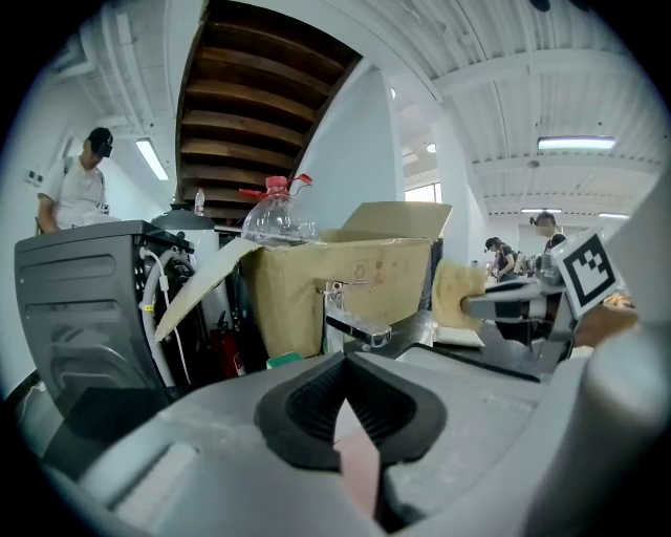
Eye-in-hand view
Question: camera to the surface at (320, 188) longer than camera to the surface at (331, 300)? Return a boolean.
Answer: True

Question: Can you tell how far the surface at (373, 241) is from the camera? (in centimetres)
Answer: 35.5

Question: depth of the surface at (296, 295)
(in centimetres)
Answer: 28.1

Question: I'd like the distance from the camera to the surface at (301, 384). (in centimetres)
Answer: 6.3

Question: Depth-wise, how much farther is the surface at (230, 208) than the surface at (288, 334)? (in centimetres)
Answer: 141.7

